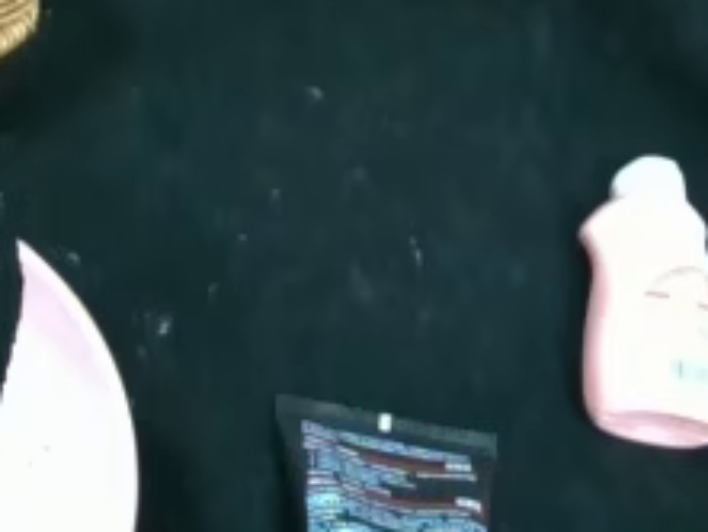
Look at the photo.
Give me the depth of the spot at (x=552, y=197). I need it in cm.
~41.0 cm
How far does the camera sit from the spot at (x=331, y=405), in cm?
~33.1 cm
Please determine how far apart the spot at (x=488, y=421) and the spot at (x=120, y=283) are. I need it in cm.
~13.0 cm
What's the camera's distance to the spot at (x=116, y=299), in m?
~0.321 m
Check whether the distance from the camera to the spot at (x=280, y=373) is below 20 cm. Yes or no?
no
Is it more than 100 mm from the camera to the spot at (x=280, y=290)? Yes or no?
yes
